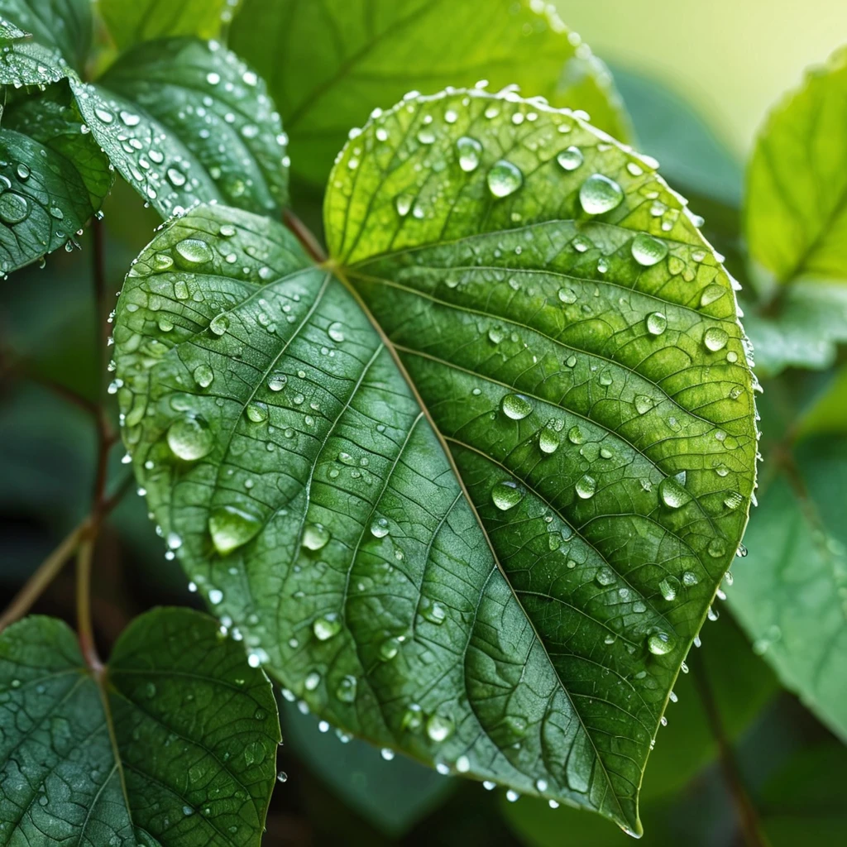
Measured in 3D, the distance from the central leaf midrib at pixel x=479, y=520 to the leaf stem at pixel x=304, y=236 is five centimetres.
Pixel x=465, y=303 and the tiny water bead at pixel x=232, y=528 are four centimetres apart.
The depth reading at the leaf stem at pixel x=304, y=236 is sixteen centimetres.
